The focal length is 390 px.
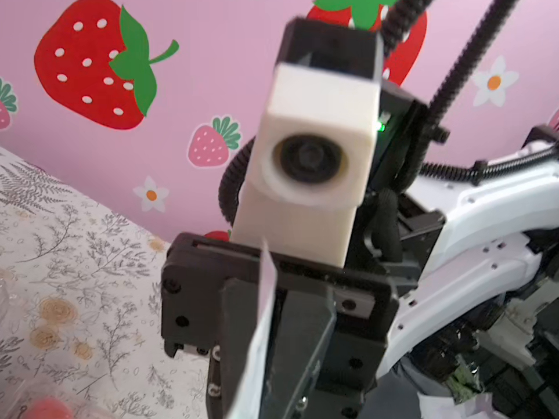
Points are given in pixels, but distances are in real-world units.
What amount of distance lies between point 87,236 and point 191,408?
27.6 centimetres

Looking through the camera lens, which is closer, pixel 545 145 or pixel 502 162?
pixel 502 162

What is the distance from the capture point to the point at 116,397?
1.139 feet

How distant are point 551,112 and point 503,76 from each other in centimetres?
8.7

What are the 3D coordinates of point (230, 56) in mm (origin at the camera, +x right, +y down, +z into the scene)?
(-74, -199, 585)

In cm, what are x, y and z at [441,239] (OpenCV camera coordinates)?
(11.7, 2.3, 29.5)

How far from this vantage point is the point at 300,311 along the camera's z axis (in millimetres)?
148

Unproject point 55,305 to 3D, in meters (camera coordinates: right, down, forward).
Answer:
(-0.245, 0.098, 0.397)

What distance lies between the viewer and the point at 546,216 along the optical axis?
1.169ft

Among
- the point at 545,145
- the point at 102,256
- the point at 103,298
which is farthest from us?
the point at 102,256

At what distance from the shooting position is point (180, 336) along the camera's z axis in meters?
0.18

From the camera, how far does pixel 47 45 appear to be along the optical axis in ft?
1.93

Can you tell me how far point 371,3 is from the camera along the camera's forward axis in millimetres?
562

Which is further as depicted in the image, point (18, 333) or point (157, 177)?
point (157, 177)

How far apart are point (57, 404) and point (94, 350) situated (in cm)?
10.5

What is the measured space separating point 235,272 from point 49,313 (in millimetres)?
324

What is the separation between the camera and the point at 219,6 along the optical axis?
1.860 feet

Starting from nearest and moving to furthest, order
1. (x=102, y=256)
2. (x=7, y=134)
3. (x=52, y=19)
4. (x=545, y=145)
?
(x=545, y=145), (x=102, y=256), (x=52, y=19), (x=7, y=134)

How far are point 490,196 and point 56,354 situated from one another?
405 millimetres

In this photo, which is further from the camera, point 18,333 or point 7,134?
point 7,134

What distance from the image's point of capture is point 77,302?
1.372 feet

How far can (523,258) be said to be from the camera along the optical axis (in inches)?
15.24

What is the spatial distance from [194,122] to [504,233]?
0.44 m
